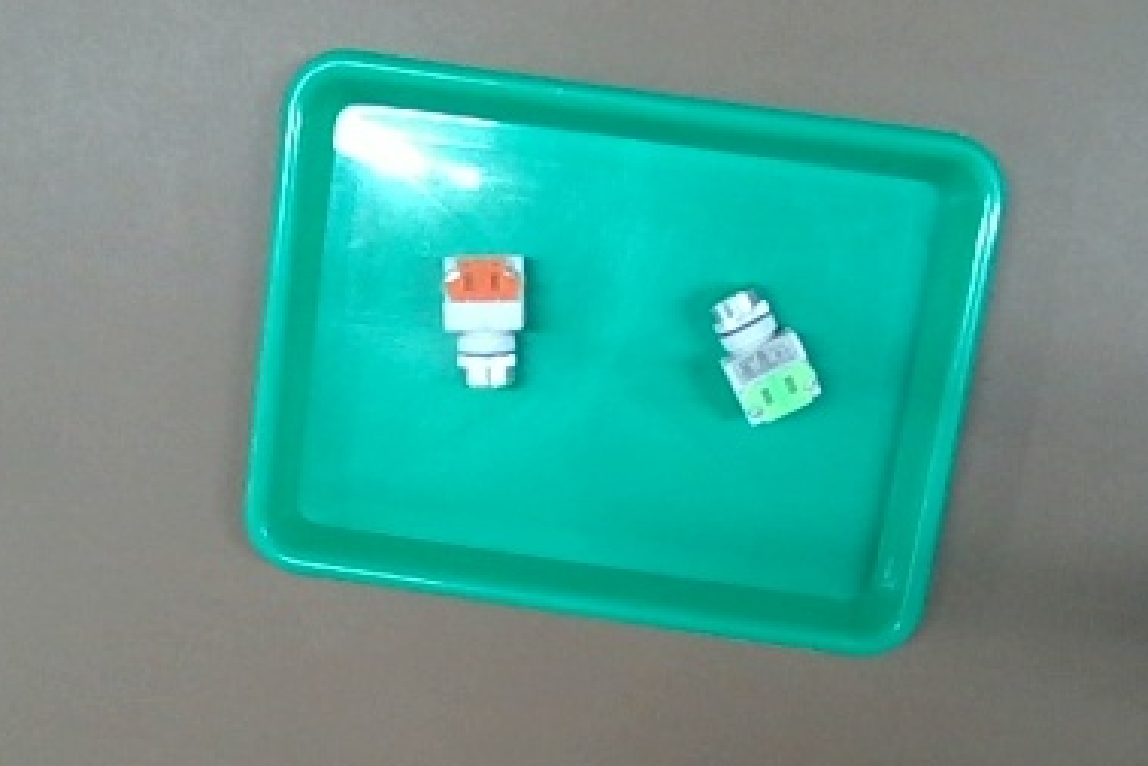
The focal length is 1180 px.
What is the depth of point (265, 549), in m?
0.587
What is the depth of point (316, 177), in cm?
56.8
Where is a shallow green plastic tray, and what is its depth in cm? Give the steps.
Position in the image: (604, 485)
Endpoints: (268, 307), (964, 402)
Size in pixels = √((964 − 268)² + (402 − 307)²) = 702 px
Real size ≈ 33.6 cm
Distance = focal length × real size ÷ size in pixels = 1180 × 33.6 ÷ 702 = 56.5 cm
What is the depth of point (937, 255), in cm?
56.5
